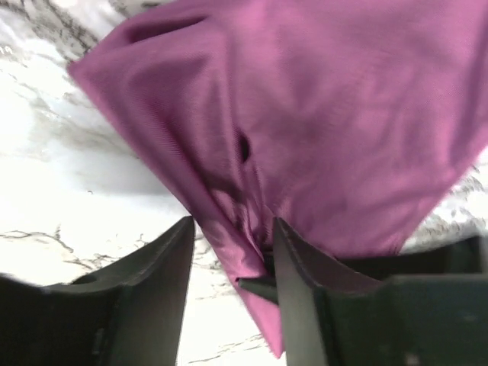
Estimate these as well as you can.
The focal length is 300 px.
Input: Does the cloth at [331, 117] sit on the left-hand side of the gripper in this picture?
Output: No.
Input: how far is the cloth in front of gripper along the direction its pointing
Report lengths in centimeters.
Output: 5.1
